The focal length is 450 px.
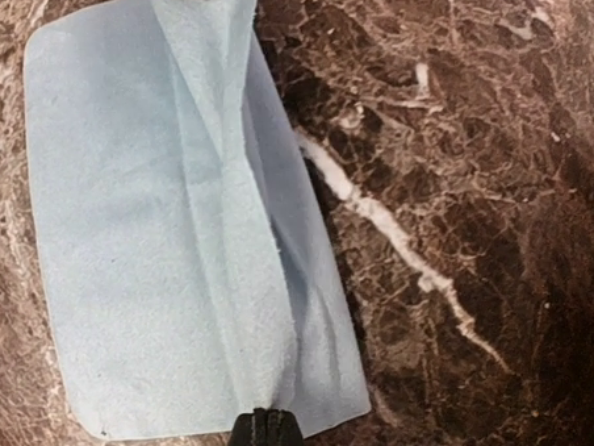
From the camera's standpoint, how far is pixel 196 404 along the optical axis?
4.56 inches

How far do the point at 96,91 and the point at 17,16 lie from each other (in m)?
0.05

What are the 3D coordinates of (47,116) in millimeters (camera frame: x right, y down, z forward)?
(-77, -33, 123)

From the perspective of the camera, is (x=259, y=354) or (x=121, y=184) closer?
(x=259, y=354)

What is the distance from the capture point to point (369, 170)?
121mm

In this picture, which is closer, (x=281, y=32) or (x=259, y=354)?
(x=259, y=354)

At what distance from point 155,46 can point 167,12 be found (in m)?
0.02

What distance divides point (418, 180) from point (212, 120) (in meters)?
0.06

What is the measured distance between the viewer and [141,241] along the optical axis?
119 millimetres

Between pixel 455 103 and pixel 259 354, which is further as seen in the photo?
pixel 455 103

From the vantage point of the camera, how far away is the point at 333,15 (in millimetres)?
125

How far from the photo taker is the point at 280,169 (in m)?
0.12

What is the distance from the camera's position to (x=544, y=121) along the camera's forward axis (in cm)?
12.2

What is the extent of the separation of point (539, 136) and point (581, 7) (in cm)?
5.7

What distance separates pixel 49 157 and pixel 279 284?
81 millimetres

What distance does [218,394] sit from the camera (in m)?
0.12

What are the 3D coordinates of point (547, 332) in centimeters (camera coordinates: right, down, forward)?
(7.4, 3.3, 11.7)

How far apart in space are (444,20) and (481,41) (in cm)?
1.3

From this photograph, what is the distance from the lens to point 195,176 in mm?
121

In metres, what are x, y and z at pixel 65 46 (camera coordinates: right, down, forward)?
(-0.075, -0.057, 0.124)

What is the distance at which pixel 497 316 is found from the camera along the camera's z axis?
4.64 inches
